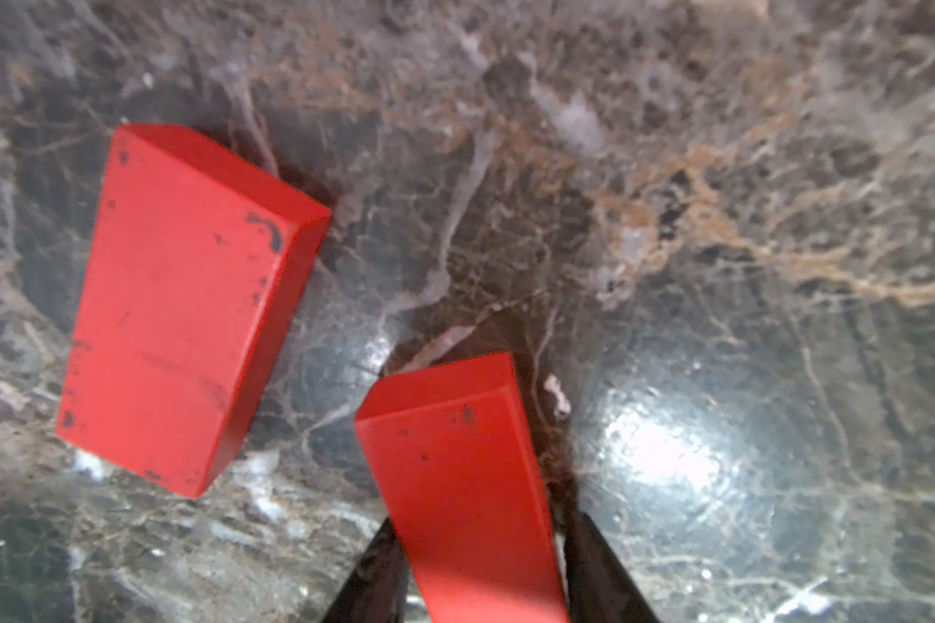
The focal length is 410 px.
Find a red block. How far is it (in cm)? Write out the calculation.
Pixel: (444, 439)
Edge pixels: (396, 529), (544, 491)
Size in pixels = √((544 - 396)² + (529 - 491)²) = 153 px
Actual size ≈ 3.0 cm
Depth = focal length × actual size / size in pixels = 410 × 3.0 / 153 = 8.0 cm
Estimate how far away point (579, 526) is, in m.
0.086
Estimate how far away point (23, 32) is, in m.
0.071
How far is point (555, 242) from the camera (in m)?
0.077
